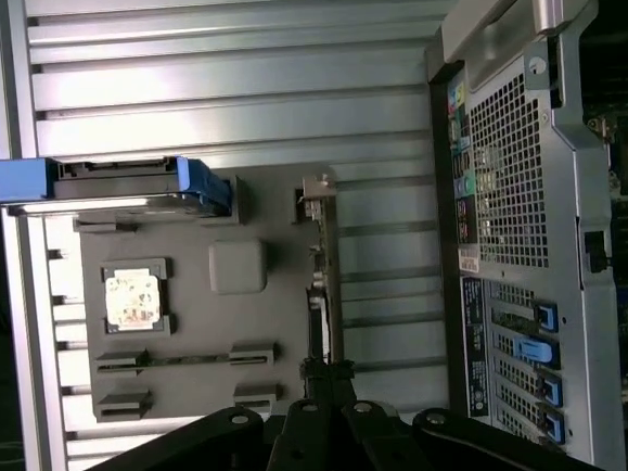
### What is the range offset of the spot at (418, 372) behind the spot at (168, 199)?
Around 15.5cm.

### For the spot at (409, 92) and the spot at (528, 249), whose distance to the camera is larger?
The spot at (409, 92).

### Between the spot at (418, 372) and the spot at (346, 328), what's the distance?
Around 7.4cm.

### Ranking the spot at (575, 132) and the spot at (346, 328) by distance from the camera, which comes out farther?
The spot at (346, 328).

### Calculate the distance from the spot at (479, 381) to the spot at (528, 249).
Around 15.6cm.

### Give an estimate of the distance between the spot at (409, 92) and the spot at (168, 199).
Around 24.4cm.

### Could you estimate how far the spot at (479, 381) is from the camera?
Around 35.7cm.

